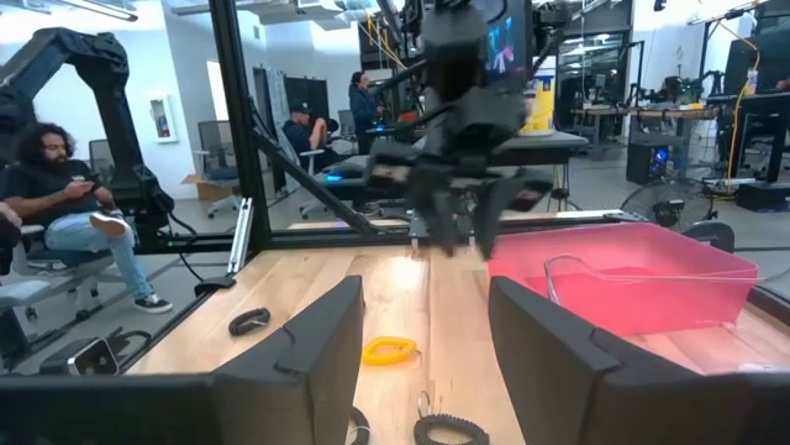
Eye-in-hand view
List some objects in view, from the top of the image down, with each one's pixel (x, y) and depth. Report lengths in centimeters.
black monitor: [509, 38], 104.2 cm
black monitor: [774, 67], 351.1 cm
black computer tower: [646, 165], 402.1 cm
cardboard box: [207, 192], 453.4 cm
black computer tower: [759, 197], 343.9 cm
black fan: [673, 204], 257.6 cm
pink plastic bin: [625, 279], 40.3 cm
black coiled keychain: [243, 324], 50.7 cm
yellow carabiner: [405, 349], 43.5 cm

